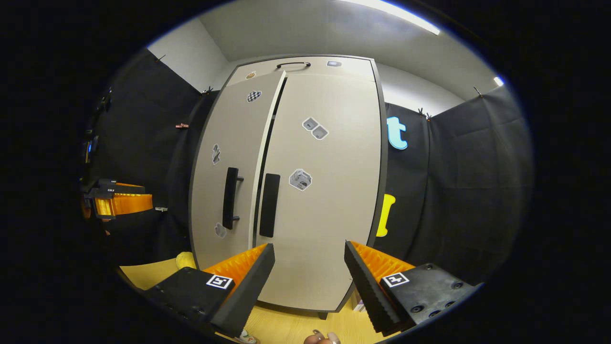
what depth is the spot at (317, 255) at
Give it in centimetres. Roughly 29.1 centimetres
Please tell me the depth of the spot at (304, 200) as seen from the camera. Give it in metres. Roughly 0.302 metres
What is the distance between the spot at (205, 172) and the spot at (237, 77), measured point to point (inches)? Roughly 16.0 inches
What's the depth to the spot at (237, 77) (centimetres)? Roughly 41.2 centimetres
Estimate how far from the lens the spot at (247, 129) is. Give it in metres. Roughly 0.331 metres
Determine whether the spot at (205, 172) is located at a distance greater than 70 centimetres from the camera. No
